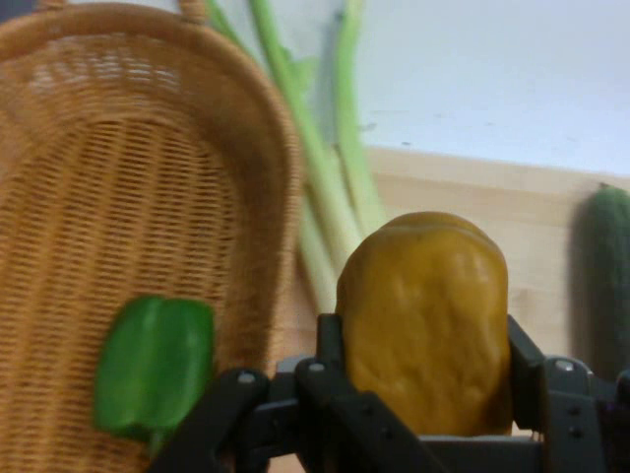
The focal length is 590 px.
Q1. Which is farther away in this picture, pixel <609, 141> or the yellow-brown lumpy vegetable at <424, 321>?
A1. pixel <609, 141>

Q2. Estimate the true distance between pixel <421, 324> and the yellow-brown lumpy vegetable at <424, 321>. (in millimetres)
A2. 1 mm

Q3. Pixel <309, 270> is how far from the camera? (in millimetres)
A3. 384 mm

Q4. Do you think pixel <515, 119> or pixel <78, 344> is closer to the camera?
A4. pixel <78, 344>

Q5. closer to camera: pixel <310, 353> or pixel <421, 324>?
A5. pixel <421, 324>

